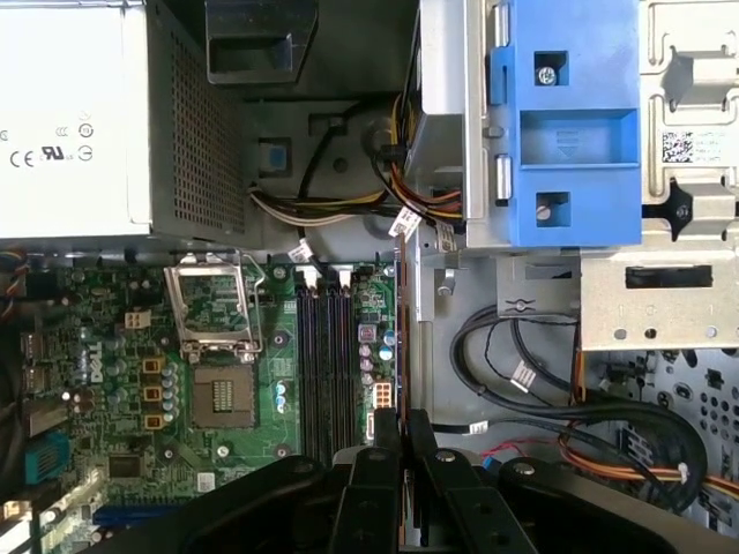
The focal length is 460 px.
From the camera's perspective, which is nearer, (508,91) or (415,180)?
(508,91)

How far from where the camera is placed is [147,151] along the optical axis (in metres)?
0.152

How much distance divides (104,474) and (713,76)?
1.246 feet

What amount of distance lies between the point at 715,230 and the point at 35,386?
37.2cm

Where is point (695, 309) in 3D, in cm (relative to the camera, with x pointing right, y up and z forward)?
(10.8, -0.9, 15.0)

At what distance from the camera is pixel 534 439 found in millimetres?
307

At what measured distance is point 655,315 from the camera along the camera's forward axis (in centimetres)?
15.0

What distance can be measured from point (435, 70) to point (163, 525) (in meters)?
0.145

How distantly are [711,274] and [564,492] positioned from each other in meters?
0.103

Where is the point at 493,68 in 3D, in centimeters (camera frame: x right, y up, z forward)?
(4.0, 6.8, 14.5)

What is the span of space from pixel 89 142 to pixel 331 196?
16.7cm

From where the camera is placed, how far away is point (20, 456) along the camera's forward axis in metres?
0.249

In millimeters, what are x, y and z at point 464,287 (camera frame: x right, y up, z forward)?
(64, -4, 310)

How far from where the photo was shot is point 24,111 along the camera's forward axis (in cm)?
15.2

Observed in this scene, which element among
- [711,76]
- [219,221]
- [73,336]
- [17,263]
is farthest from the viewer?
[73,336]

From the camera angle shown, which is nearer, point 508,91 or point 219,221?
point 508,91

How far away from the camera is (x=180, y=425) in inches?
11.82

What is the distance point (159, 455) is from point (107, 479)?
0.039 meters

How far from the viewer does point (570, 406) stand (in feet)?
0.904

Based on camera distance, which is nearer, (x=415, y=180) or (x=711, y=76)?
(x=711, y=76)

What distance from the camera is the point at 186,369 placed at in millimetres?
299

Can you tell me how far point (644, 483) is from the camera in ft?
0.806

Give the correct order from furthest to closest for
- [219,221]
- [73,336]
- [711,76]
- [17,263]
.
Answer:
[73,336], [17,263], [219,221], [711,76]
